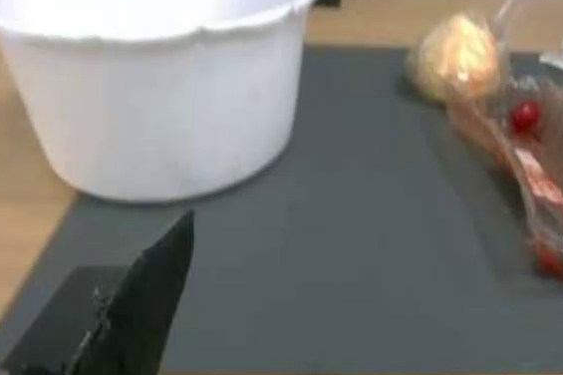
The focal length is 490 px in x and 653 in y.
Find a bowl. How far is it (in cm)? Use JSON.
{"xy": [148, 62], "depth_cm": 26.6}
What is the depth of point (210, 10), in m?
0.44
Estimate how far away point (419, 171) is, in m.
0.37
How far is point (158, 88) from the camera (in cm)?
27.6
